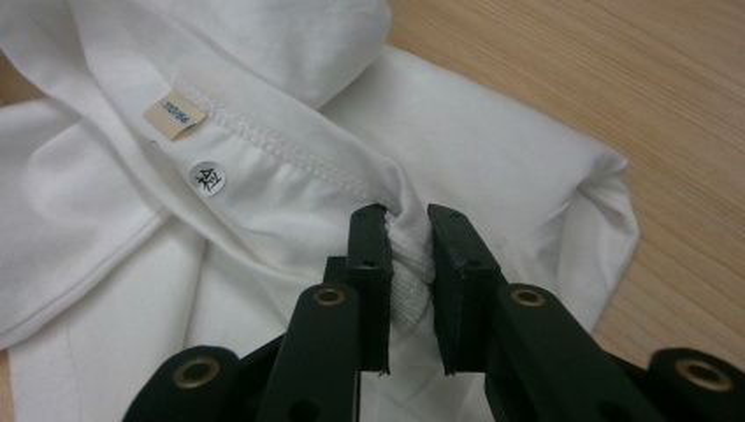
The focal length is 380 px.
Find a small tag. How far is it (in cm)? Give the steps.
Position in the image: (171, 115)
Edge pixels: (158, 130), (188, 100)
Size in the image = sqrt((188 - 158)^2 + (130 - 100)^2) = 42 px
True size: about 1.0 cm
Depth = focal length * true size / size in the image = 380 * 1.0 / 42 = 9.0 cm
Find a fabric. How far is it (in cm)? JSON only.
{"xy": [153, 268], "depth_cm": 11.8}
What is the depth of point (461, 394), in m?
0.096
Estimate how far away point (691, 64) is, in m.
0.170
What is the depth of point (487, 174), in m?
0.134
